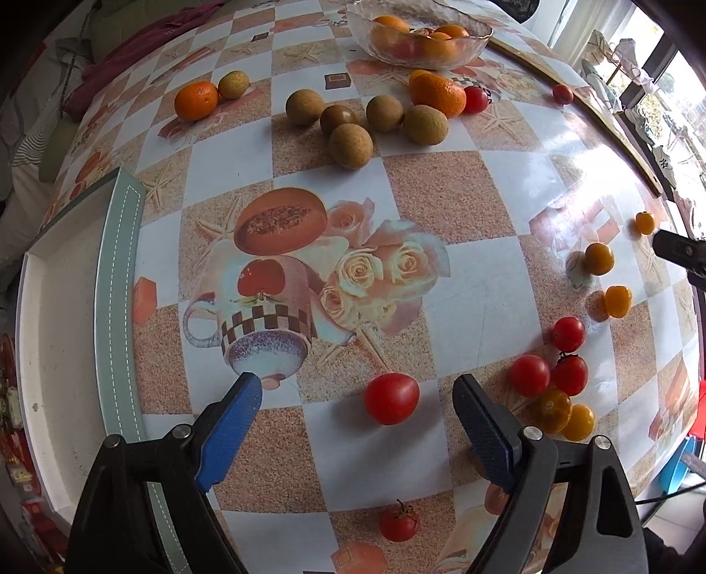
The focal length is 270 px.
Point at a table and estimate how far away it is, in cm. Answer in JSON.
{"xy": [477, 186], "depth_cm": 13.9}
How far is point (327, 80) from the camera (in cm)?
16.2
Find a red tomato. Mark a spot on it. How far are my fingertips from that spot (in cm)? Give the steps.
Where the fingertips would meet: pixel (354, 372), depth ≈ 13.1 cm
Red tomato: pixel (391, 397), depth ≈ 10.4 cm
Ahead = object depth - fingertip depth = 10.4 - 13.1 = -2.7 cm
Right of the fingertips ≈ 1.5 cm
Down from the fingertips ≈ 0.4 cm
Straight-line distance = sqrt(ahead^2 + right^2 + down^2) = sqrt((-2.7)^2 + 1.5^2 + 0.4^2) = 3.1 cm
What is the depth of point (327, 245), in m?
0.135
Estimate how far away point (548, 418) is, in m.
0.099
